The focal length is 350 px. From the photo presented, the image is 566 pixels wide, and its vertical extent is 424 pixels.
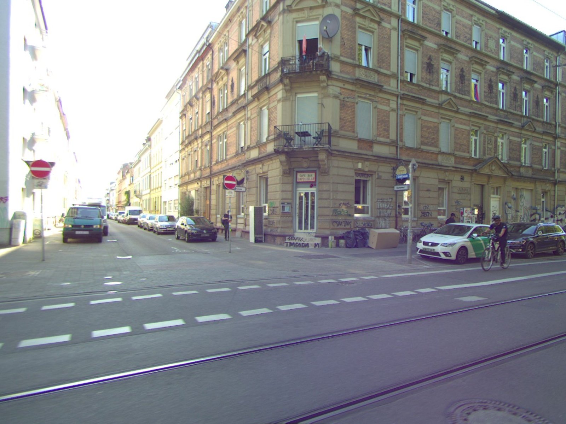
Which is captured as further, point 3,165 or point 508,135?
point 508,135

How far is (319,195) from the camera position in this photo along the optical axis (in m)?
17.5

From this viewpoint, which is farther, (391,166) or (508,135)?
(508,135)

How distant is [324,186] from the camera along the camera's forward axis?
17.4m

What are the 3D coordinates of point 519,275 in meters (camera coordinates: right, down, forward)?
(6.41, 1.65, 9.27)

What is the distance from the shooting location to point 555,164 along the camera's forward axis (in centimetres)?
2884

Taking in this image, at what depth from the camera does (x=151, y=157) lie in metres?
57.1

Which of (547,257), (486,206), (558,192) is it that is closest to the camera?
(547,257)

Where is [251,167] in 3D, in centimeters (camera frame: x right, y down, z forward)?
(-191, -258, 2114)

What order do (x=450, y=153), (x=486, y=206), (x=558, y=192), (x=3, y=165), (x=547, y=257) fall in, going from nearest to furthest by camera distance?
(x=547, y=257) < (x=3, y=165) < (x=450, y=153) < (x=486, y=206) < (x=558, y=192)

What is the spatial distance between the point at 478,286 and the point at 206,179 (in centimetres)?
2501

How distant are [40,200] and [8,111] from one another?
13606 mm

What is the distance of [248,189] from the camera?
21.5m

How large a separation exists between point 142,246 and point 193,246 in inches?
87.0

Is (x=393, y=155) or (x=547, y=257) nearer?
(x=547, y=257)

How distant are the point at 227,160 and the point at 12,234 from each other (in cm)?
1318

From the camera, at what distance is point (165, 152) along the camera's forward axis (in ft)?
151

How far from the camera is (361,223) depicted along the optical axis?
18561mm

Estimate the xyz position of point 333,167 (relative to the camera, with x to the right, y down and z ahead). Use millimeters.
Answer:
(2561, -2164, 17463)

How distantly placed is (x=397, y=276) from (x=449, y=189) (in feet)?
51.5

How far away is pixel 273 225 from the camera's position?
18.5 metres

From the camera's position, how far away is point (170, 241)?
1859 cm

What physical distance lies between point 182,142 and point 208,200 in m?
9.52
